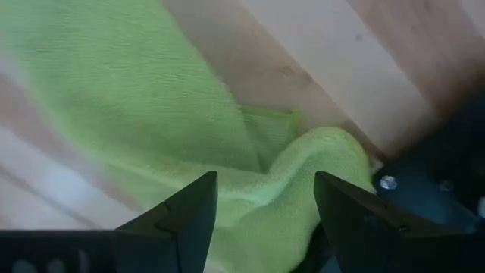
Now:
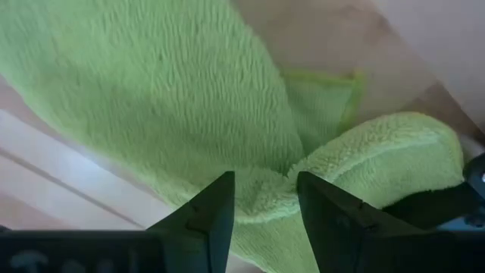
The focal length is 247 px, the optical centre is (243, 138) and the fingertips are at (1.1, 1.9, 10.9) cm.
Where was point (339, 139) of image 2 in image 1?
[288, 148]
